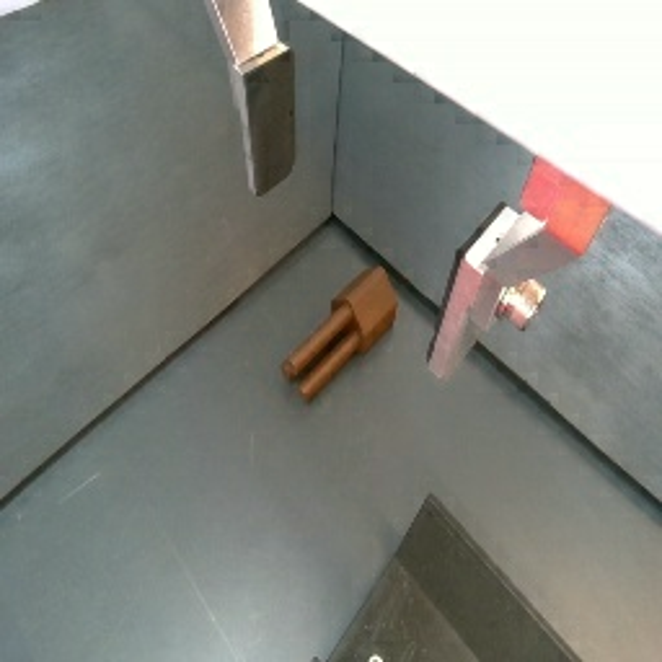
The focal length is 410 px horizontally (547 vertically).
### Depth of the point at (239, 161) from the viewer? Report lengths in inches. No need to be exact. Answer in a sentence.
The picture puts the point at (239, 161) at a depth of 14 inches.

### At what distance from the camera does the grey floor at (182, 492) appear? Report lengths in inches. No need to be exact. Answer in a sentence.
Relative to the camera, the grey floor at (182, 492) sits at a depth of 11 inches.

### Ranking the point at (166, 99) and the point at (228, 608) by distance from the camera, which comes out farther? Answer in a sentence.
Looking at the point at (166, 99) and the point at (228, 608), the one further back is the point at (166, 99).

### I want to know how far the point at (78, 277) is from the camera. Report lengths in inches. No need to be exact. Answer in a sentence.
The point at (78, 277) lies at roughly 12 inches from the camera.

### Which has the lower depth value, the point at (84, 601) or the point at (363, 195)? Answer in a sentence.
Of the point at (84, 601) and the point at (363, 195), the one in front from the camera's view is the point at (84, 601).

